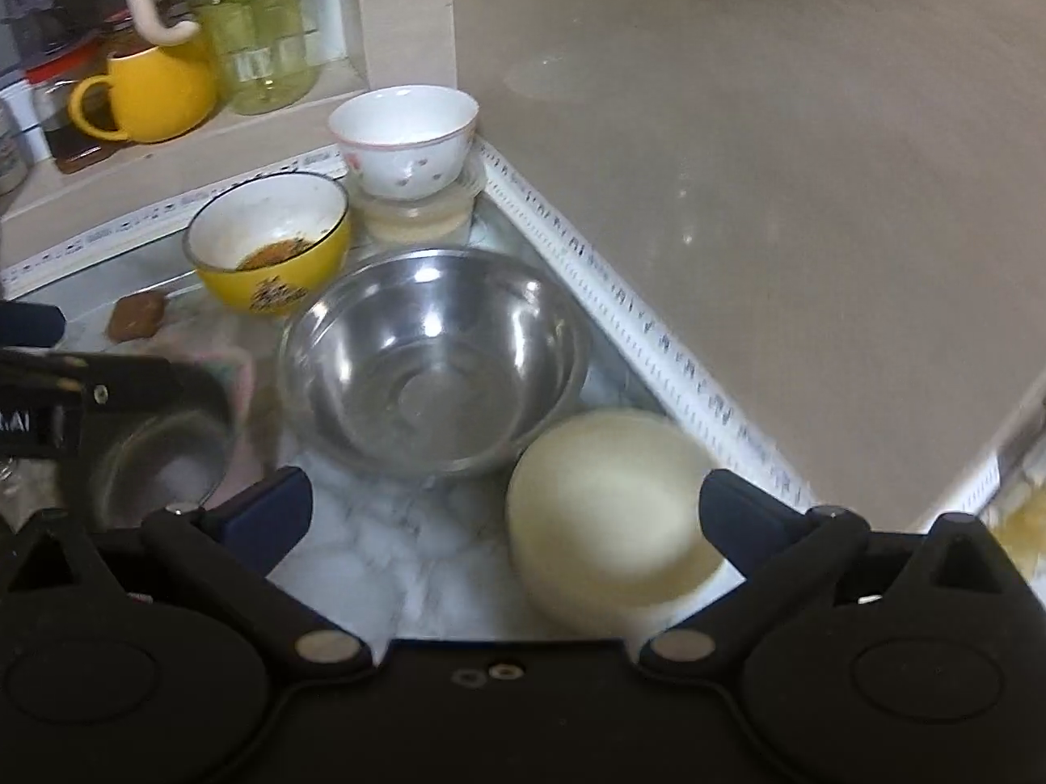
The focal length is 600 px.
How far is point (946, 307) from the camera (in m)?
0.159
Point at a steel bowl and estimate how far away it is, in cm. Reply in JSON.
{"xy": [432, 352], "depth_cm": 41.7}
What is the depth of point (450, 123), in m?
0.446
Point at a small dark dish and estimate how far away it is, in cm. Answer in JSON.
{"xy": [157, 457], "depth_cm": 30.9}
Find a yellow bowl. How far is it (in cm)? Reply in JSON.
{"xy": [268, 243], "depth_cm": 47.7}
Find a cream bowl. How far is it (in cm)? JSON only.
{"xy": [614, 510], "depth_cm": 32.8}
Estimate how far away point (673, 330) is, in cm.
32.8
